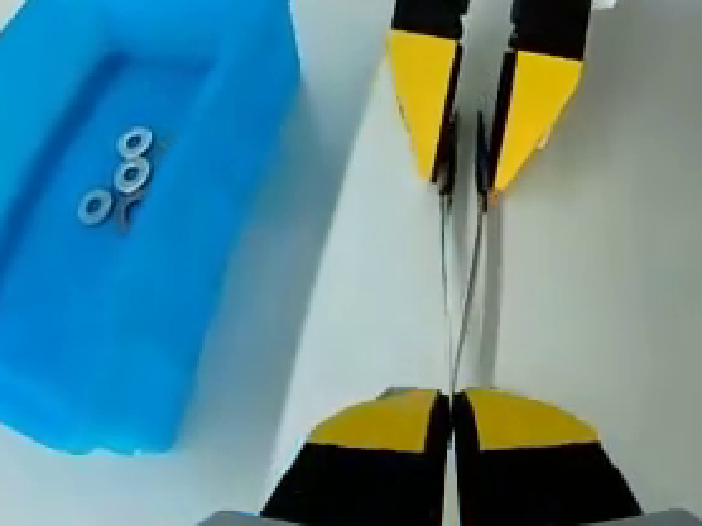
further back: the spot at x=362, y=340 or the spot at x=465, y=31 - the spot at x=465, y=31
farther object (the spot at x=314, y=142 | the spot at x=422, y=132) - the spot at x=314, y=142
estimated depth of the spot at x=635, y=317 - 14.5 centimeters
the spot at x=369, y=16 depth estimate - 22.1 centimeters
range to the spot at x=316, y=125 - 19.4 centimeters
